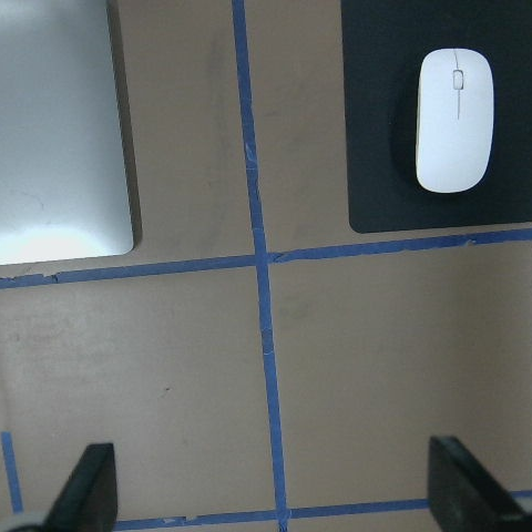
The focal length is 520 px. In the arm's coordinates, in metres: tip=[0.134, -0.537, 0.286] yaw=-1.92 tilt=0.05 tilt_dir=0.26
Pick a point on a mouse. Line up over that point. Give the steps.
Mouse: at (456, 85)
Going straight down, the gripper lands at: (254, 307)
Error right in the image ≈ 0.159 m
Error up in the image ≈ 0.175 m
Image right, in the arm's axes = (cos(yaw), sin(yaw)) = (cos(-1.92), sin(-1.92)) = (-0.342, -0.940)
Image up, in the arm's axes = (-sin(yaw), cos(yaw)) = (0.940, -0.342)
Move = error right * image right + error up * image up = 0.159 * (-0.342, -0.940) + 0.175 * (0.940, -0.342) = (0.110, -0.209) m
Goal = tip + move = (0.134, -0.537) + (0.110, -0.209) = (0.244, -0.746) m
Length of the move = sqrt(0.110^2 + (-0.209)^2) = 0.236 m
Lined up before moving (within 0.02 m)? 0.236 >= 0.02, so no
